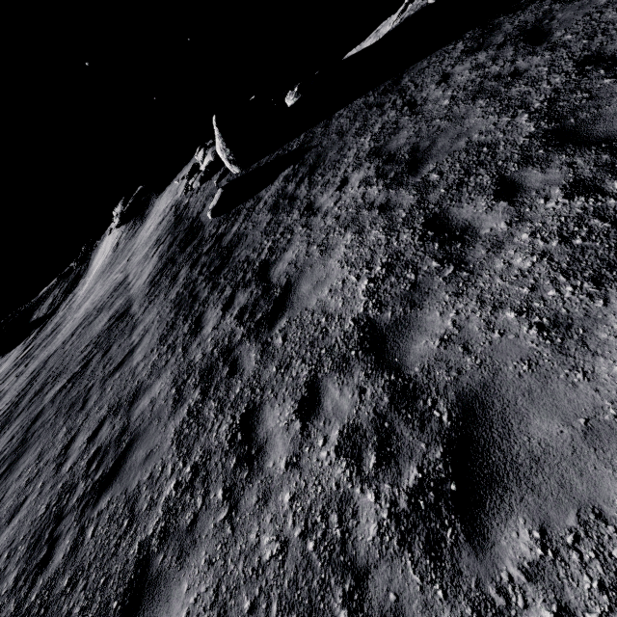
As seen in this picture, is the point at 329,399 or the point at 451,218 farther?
the point at 451,218

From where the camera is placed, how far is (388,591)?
231cm

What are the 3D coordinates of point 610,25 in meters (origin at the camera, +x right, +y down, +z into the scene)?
(5.48, -5.13, 5.60)

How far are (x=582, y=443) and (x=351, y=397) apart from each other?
2.07m

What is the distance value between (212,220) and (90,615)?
37.4 ft

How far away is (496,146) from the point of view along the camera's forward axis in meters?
5.25

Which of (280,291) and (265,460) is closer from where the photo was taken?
(265,460)

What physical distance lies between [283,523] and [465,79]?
9.83 meters

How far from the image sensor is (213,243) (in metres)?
11.0

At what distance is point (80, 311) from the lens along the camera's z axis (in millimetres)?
17453

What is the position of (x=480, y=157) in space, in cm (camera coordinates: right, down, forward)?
(295, -259, 529)

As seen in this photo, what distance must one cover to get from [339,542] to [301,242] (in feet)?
18.9

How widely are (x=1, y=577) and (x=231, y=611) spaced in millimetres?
5484

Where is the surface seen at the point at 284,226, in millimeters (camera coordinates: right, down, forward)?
(-646, -2254, 8438)

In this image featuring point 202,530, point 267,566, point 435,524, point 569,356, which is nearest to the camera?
point 435,524

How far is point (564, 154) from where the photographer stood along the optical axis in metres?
4.29

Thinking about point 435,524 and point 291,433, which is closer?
point 435,524

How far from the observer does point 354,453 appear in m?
3.20

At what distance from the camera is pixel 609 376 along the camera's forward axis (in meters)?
2.41

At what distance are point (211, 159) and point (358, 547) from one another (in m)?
18.2

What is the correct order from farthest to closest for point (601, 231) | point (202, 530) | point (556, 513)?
point (202, 530), point (601, 231), point (556, 513)

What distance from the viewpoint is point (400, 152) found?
23.1ft

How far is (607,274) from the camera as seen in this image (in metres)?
2.92
